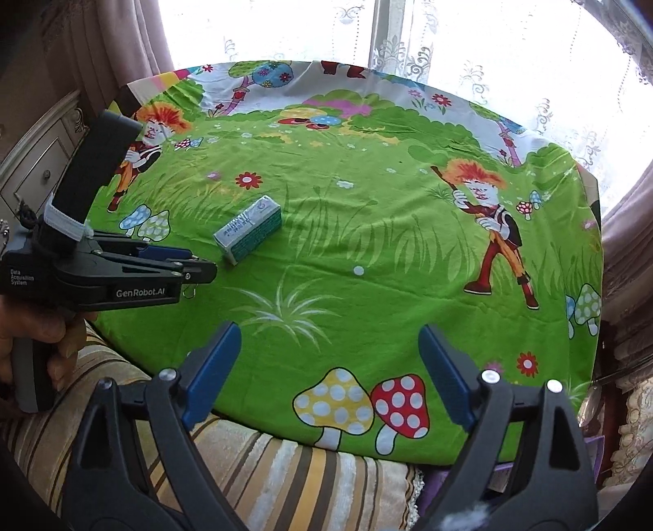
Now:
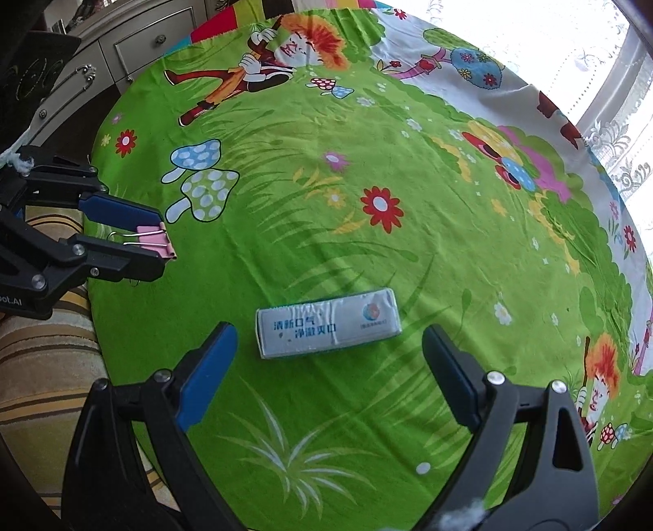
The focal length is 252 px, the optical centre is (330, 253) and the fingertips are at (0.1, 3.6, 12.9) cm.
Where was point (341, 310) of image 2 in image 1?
[247, 212]
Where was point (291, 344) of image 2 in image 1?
[235, 235]
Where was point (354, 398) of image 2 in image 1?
[287, 256]
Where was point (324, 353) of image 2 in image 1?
[256, 243]
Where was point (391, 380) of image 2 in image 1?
[299, 239]
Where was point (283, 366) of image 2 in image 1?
[242, 265]
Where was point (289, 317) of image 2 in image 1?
[227, 227]
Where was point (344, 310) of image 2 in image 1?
[248, 211]
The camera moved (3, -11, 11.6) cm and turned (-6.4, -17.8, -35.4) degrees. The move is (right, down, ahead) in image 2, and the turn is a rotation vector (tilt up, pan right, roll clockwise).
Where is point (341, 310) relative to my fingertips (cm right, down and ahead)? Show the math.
In image 1: (247, 212)
Lens distortion: small
Corrected for the turn = (247, 212) rotated by (6.4, 17.8, 35.4) degrees = (369, 168)
Disparity in y = 168 − 310 = -142 px
Pixels from centre = 168 − 253 = -85 px
Depth = (focal length × move down − pixels from centre × move ahead) / disparity = (252 × (-11) − (-85) × 11.6) / (-142) = (-2772 − (-986)) / (-142) = -1786 / (-142) = 12.6 cm
Right of the camera = (x − centre x) × depth / focal length = (341 − 330) × 12.6 / 252 = 0.5 cm
Down from the camera = (y − centre y) × depth / focal length = (310 − 253) × 12.6 / 252 = 2.8 cm
From the fingertips = (right, down, depth) − fingertips = (0.5, 2.8, 12.6) − (0.1, 3.6, 12.9) = (0.4, -0.8, -0.3) cm
Would the fingertips close on that exact spot? yes
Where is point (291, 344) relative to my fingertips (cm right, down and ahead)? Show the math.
In image 1: (235, 235)
Lens distortion: small
Corrected for the turn = (235, 235) rotated by (6.4, 17.8, 35.4) degrees = (347, 182)
Disparity in y = 182 − 344 = -162 px
Pixels from centre = 182 − 253 = -71 px
Depth = (focal length × move down − pixels from centre × move ahead) / disparity = (252 × (-11) − (-71) × 11.6) / (-162) = (-2772 − (-823.6)) / (-162) = -1948.4 / (-162) = 12.0 cm
Right of the camera ≈ -2.0 cm
Down from the camera ≈ 4.6 cm
From the fingertips = (right, down, depth) − fingertips = (-2.0, 4.6, 12.0) − (0.1, 3.6, 12.9) = (-2.1, 1.0, -0.9) cm
Would the fingertips close on that exact spot? maybe
